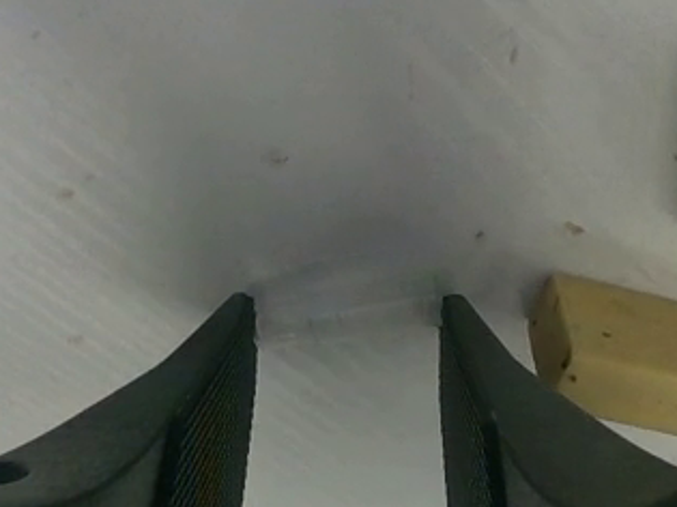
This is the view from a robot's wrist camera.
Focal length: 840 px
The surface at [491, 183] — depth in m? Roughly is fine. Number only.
0.13
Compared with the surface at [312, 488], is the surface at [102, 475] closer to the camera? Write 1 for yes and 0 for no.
1
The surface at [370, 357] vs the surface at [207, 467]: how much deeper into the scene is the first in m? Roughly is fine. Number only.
0.05
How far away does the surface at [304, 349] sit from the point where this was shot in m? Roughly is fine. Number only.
0.16
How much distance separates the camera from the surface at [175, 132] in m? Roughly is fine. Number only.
0.13
